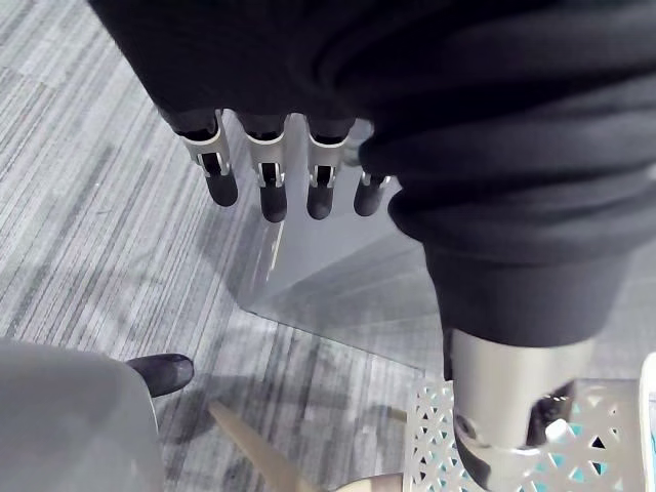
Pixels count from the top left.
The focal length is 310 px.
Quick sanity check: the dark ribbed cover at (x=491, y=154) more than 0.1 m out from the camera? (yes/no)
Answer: No
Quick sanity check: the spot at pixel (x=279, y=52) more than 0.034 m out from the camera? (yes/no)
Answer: Yes
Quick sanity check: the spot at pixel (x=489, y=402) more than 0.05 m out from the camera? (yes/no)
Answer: Yes
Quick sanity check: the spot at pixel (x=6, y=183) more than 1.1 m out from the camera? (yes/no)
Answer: No
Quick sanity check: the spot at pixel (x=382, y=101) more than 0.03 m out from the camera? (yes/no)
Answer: Yes
